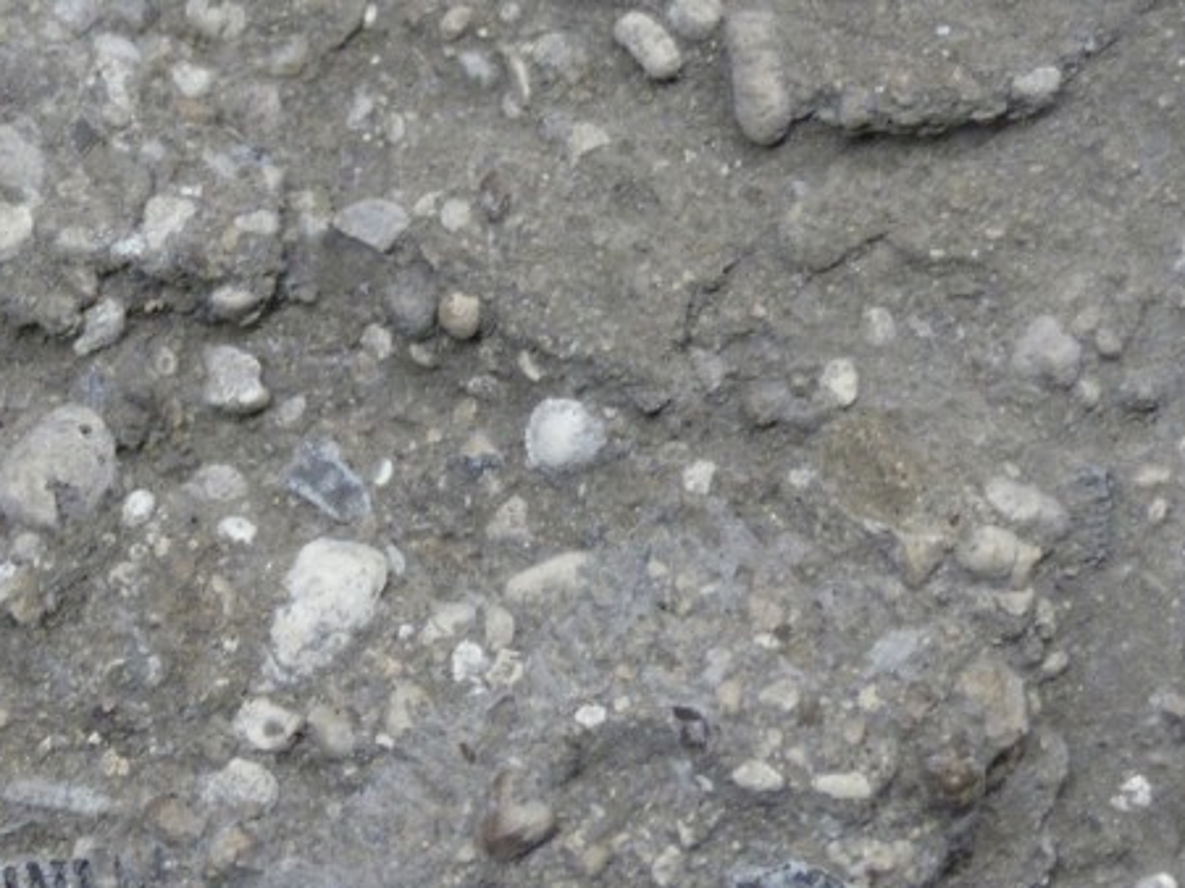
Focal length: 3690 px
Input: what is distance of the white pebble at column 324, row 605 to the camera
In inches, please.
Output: The camera is 11.6 inches from the white pebble at column 324, row 605.
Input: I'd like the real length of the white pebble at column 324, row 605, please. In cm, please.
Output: Approximately 1.2 centimeters.
